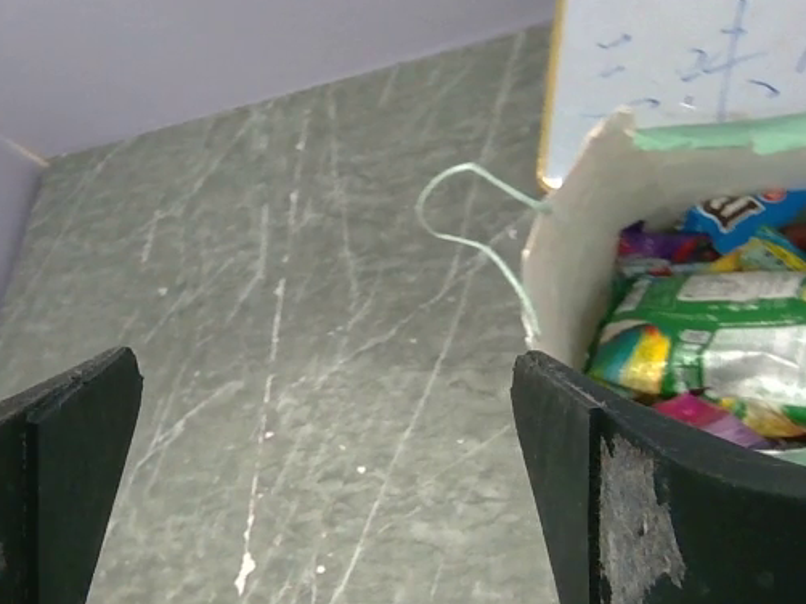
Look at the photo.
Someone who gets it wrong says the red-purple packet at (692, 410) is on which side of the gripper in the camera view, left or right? Left
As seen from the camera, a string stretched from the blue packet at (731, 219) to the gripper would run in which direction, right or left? Left
